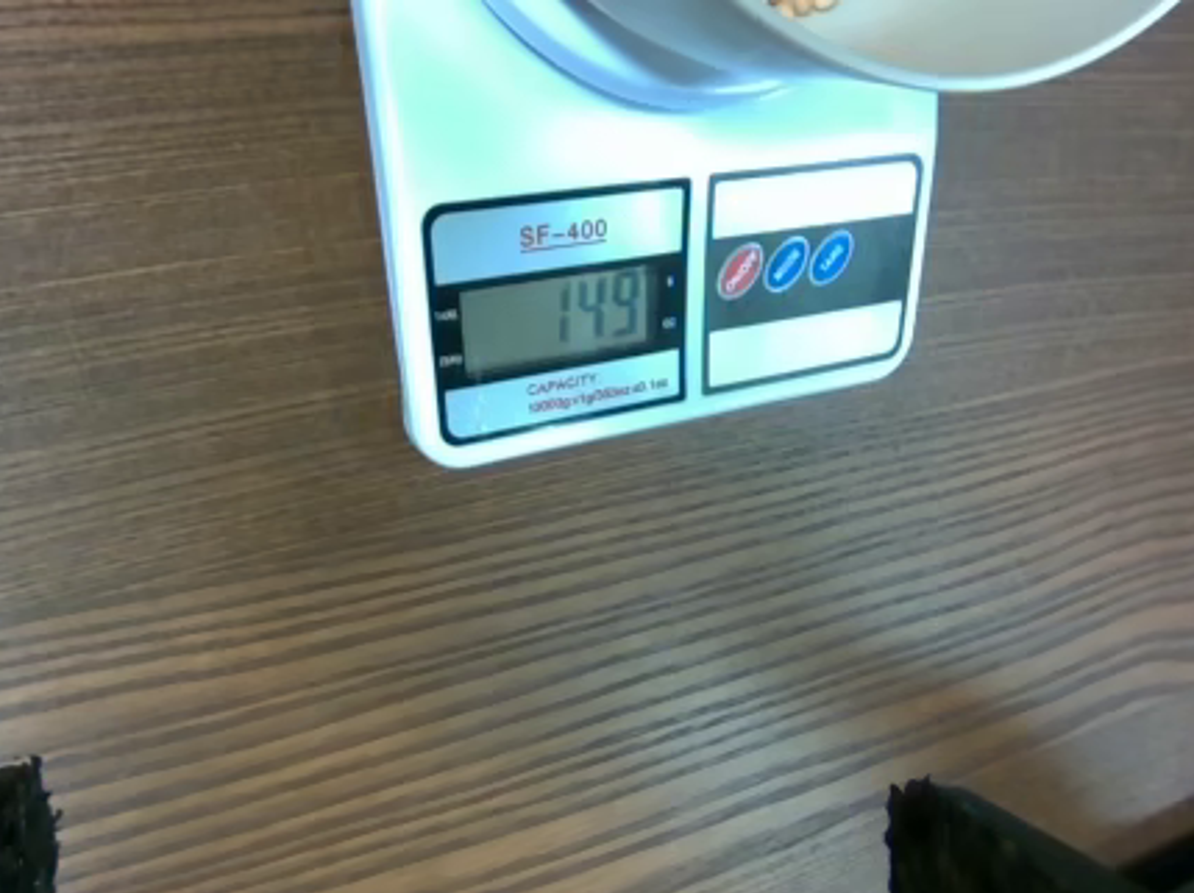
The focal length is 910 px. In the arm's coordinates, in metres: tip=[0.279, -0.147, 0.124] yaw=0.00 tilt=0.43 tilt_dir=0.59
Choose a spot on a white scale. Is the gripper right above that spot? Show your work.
White scale: at (655, 210)
Spot straight below the gripper: (294, 522)
Offset right in the picture: about 0.084 m
Offset up in the picture: about 0.075 m
Picture right, in the arm's axes = (cos(yaw), sin(yaw)) = (cos(0.00), sin(0.00)) = (1.000, 0.000)
Picture up, in the arm's axes = (-sin(yaw), cos(yaw)) = (0.000, 1.000)
Move = offset right * picture right + offset up * picture up = 0.084 * (1.000, 0.000) + 0.075 * (0.000, 1.000) = (0.084, 0.075) m
Goal = tip + move = (0.279, -0.147) + (0.084, 0.075) = (0.363, -0.072) m
Distance to move = sqrt(0.084^2 + 0.075^2) = 0.113 m
Lined up (within 0.02 m)? 0.113 >= 0.02, so no
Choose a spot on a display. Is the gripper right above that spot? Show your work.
Display: at (577, 315)
Spot straight below the gripper: (294, 522)
Offset right in the picture: about 0.066 m
Offset up in the picture: about 0.050 m
Picture right, in the arm's axes = (cos(yaw), sin(yaw)) = (cos(0.00), sin(0.00)) = (1.000, 0.000)
Picture up, in the arm's axes = (-sin(yaw), cos(yaw)) = (0.000, 1.000)
Move = offset right * picture right + offset up * picture up = 0.066 * (1.000, 0.000) + 0.050 * (0.000, 1.000) = (0.066, 0.050) m
Goal = tip + move = (0.279, -0.147) + (0.066, 0.050) = (0.345, -0.097) m
Distance to move = sqrt(0.066^2 + 0.050^2) = 0.083 m
Lined up (within 0.02 m)? 0.083 >= 0.02, so no
